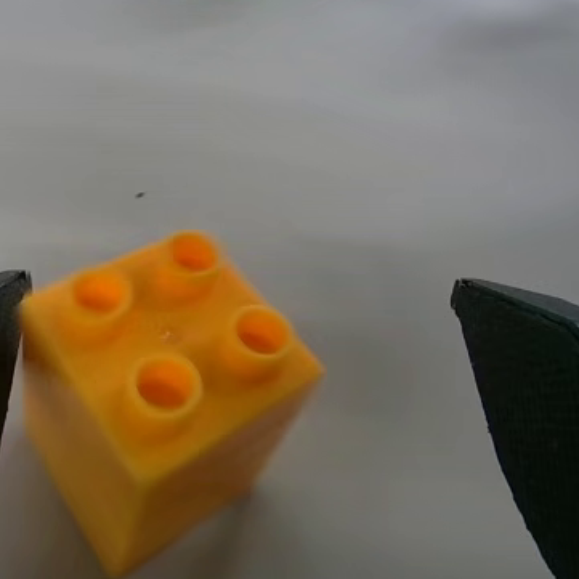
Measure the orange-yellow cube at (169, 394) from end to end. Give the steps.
Physical size ≈ 4.2 cm
Edges: (96, 268), (231, 499)
Size in the image = √((231 − 96)² + (499 − 268)²) = 268 px
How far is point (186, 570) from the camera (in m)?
0.097
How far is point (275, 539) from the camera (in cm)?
9.9
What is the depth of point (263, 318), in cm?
8.9
